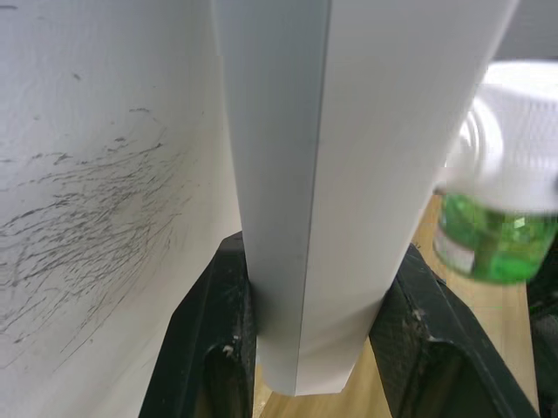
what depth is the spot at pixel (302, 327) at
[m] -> 0.072
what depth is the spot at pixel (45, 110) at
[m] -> 0.094
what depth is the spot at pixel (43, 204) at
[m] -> 0.104
